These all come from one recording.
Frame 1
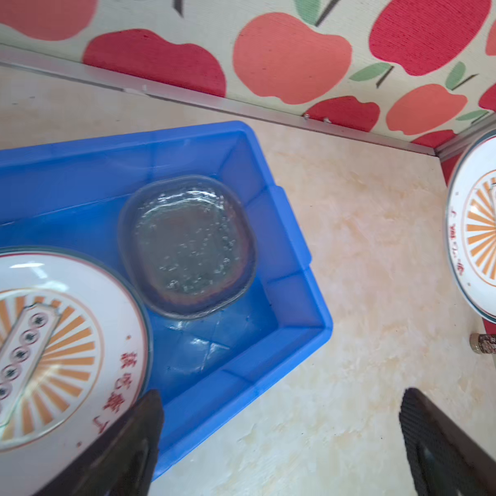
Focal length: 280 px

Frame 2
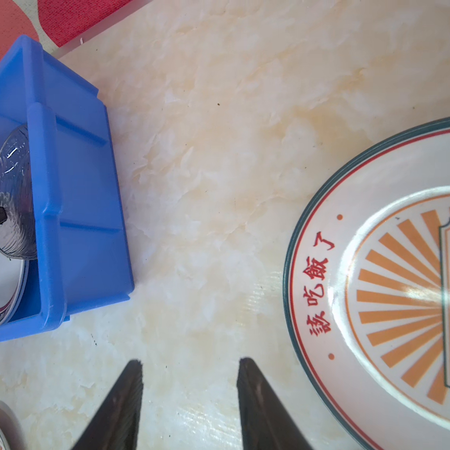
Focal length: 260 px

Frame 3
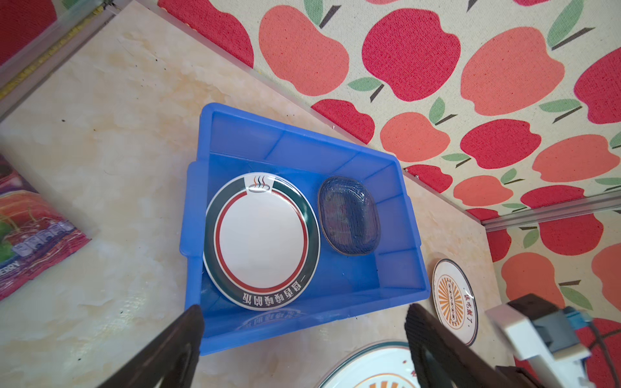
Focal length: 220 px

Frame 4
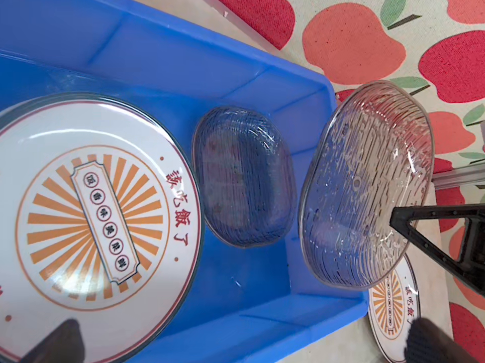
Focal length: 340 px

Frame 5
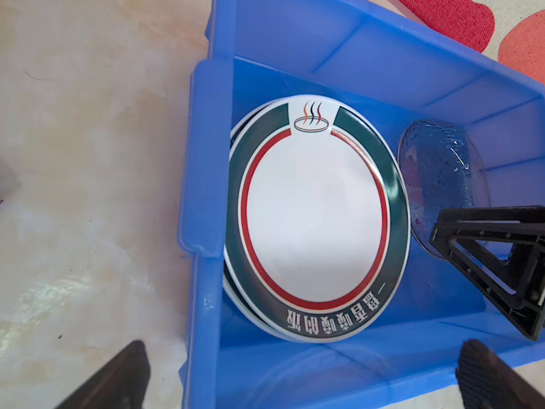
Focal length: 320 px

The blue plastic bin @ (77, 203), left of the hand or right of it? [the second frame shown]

Left, no doubt.

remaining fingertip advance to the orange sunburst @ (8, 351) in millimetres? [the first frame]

104 mm from the fingertips.

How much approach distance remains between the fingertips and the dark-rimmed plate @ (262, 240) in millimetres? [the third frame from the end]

Around 188 mm forward.

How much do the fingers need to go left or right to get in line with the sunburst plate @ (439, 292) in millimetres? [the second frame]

I'd say 138 mm to the right.

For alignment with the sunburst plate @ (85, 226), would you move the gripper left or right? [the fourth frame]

That's left.

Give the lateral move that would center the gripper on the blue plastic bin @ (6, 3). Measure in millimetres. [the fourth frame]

Just about 144 mm to the left.

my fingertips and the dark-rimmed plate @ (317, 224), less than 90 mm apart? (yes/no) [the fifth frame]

No.

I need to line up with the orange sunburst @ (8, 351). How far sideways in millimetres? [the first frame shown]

219 mm to the left to line up with the orange sunburst @ (8, 351).

